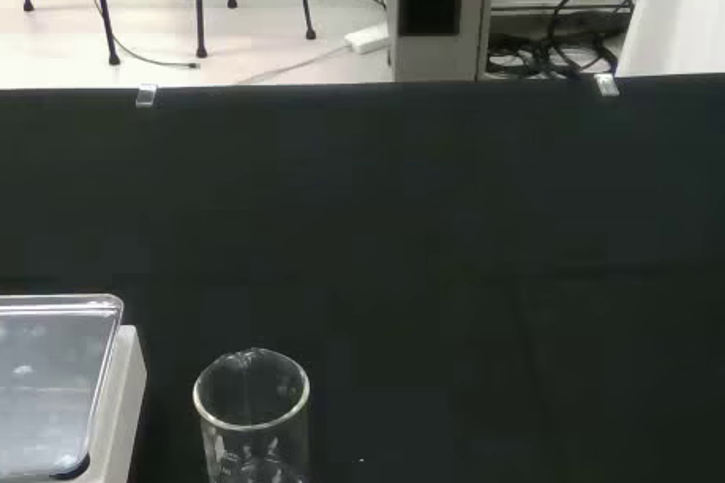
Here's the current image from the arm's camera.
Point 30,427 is 2.8 in above the tabletop.
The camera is 19.7 in above the tabletop.
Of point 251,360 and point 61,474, point 61,474 is lower.
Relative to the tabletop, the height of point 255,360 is 3.5 in.
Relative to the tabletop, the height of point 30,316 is 2.9 in.
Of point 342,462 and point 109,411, point 109,411 is higher.
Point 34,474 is 2.7 in above the tabletop.
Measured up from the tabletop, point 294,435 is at 2.8 in.
